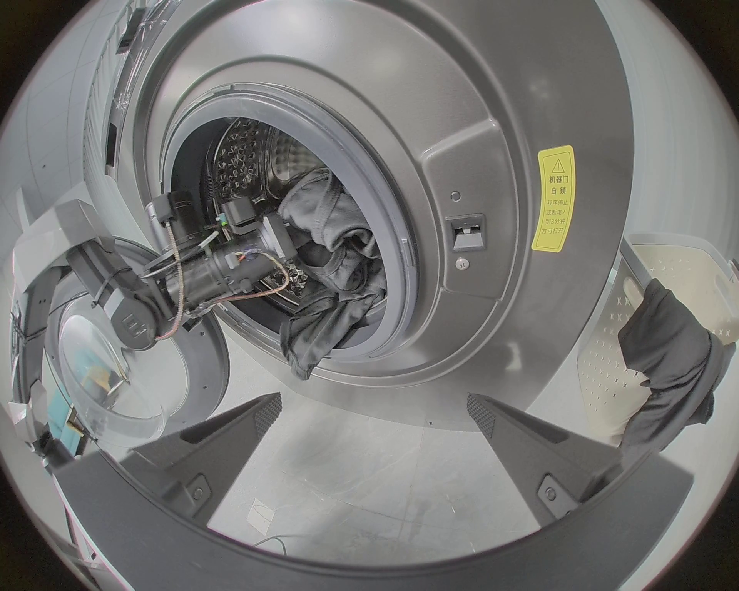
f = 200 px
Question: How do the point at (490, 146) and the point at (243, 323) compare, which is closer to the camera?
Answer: The point at (490, 146) sits closer.

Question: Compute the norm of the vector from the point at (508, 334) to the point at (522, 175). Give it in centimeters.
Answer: I'd say 12.0 centimetres.

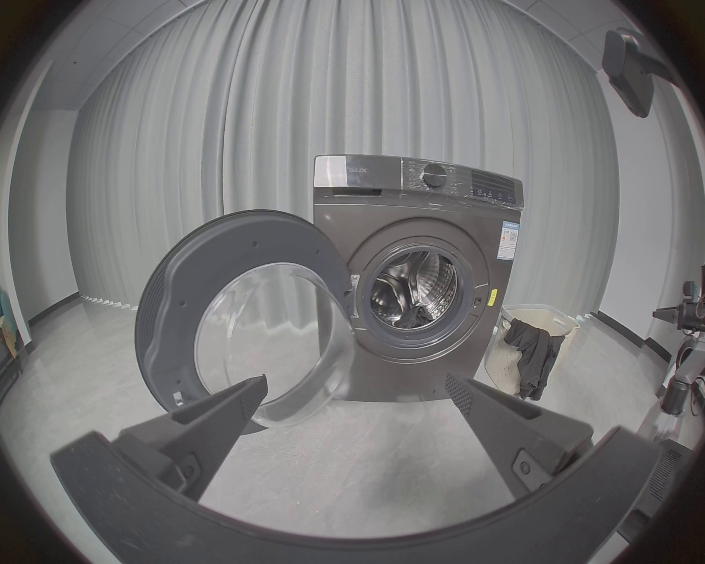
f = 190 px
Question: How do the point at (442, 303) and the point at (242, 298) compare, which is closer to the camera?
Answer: The point at (242, 298) sits closer.

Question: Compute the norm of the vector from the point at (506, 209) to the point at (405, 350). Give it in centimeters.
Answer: I'd say 53.2 centimetres.

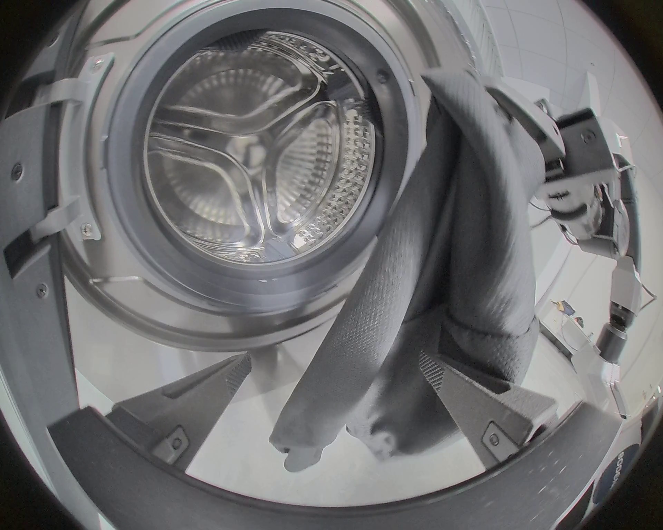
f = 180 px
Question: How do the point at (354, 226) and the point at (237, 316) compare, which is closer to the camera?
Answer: The point at (237, 316) sits closer.

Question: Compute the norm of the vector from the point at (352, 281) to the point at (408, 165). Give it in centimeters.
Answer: I'd say 19.5 centimetres.

